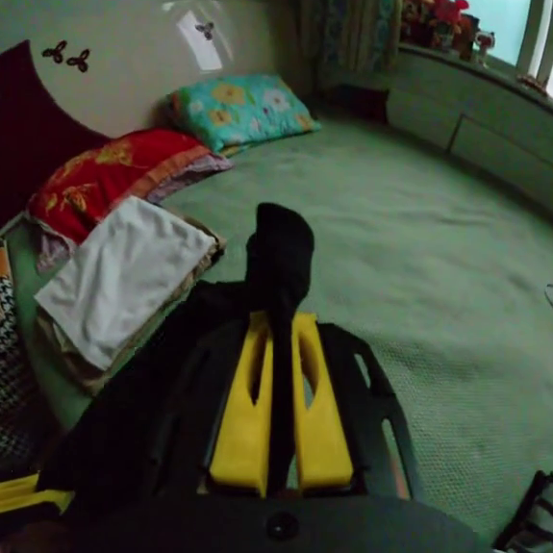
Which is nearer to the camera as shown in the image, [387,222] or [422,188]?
[387,222]

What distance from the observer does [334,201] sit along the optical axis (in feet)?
2.537

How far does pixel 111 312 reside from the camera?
0.445 metres

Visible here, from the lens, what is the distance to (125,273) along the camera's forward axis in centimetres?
49.7

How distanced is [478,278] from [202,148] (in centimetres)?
95.7

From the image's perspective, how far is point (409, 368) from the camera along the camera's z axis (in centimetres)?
42.0

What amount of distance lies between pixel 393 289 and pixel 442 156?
107.8cm

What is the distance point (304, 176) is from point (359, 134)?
1.969 feet

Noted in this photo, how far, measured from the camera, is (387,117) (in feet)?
4.493

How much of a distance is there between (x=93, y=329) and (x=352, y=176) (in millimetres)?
877

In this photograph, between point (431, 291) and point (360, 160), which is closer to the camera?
point (431, 291)

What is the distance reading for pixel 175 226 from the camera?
0.564m

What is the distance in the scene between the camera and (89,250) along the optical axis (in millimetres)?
512

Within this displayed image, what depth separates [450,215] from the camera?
2.565ft

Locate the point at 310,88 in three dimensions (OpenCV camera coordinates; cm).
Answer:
(20.0, -125.0, 157.6)

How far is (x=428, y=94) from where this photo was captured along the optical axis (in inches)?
44.81

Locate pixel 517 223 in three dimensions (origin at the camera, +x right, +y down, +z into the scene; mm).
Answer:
(945, -256, 807)

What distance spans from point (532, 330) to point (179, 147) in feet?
3.884

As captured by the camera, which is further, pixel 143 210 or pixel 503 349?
pixel 143 210

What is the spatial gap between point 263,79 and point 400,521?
4.853ft

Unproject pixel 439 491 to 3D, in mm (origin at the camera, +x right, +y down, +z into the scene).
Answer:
(245, 313, 269)

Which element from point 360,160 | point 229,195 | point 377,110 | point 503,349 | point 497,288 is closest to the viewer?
point 503,349

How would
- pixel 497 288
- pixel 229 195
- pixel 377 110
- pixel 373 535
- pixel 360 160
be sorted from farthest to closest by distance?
1. pixel 377 110
2. pixel 360 160
3. pixel 229 195
4. pixel 497 288
5. pixel 373 535
